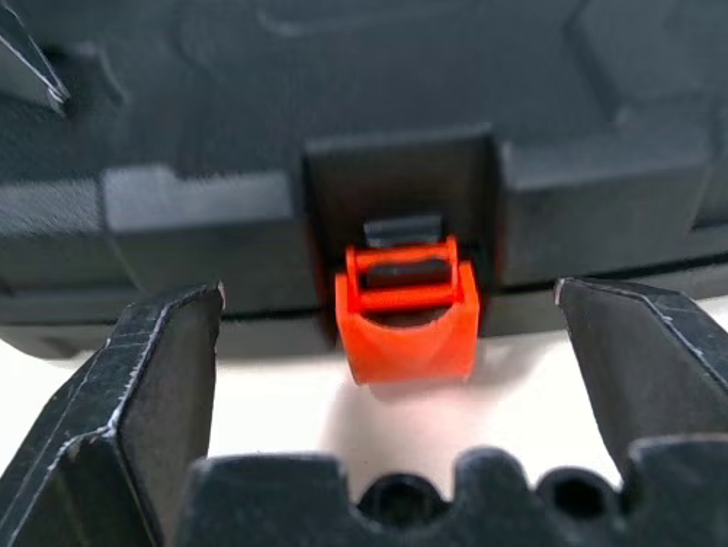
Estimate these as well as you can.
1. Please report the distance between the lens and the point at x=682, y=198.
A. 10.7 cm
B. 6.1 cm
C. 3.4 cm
A
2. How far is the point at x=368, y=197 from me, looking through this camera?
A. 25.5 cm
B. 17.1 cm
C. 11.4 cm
C
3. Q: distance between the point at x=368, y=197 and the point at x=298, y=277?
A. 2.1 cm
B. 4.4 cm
A
